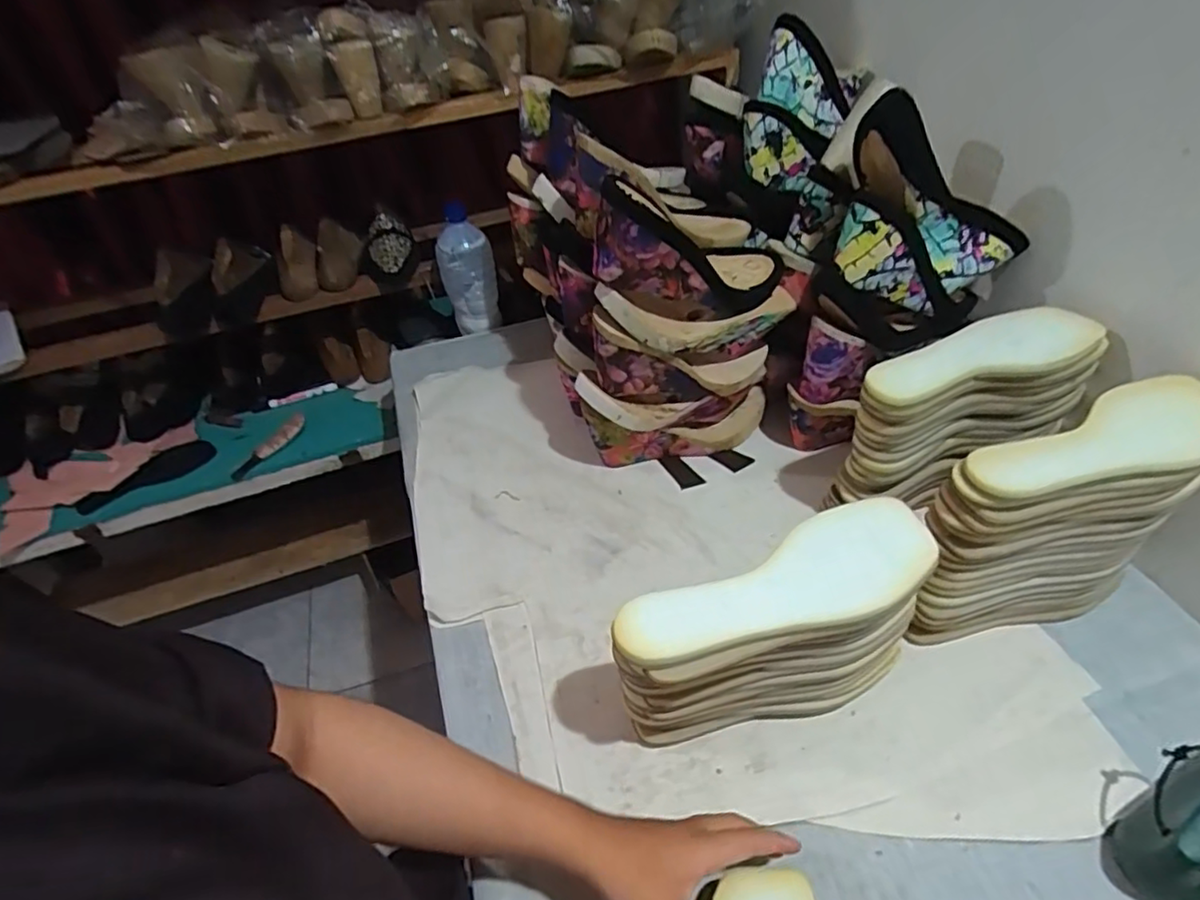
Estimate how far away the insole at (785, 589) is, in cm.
43.2
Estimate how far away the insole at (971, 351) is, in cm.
57.7
